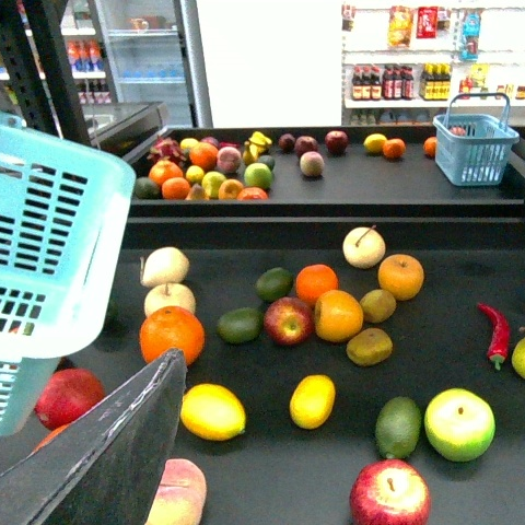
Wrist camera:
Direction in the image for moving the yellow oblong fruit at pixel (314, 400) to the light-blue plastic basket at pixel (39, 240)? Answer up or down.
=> up
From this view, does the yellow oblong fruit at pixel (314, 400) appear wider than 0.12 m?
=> No.
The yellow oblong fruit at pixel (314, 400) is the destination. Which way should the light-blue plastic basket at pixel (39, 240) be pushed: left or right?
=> right
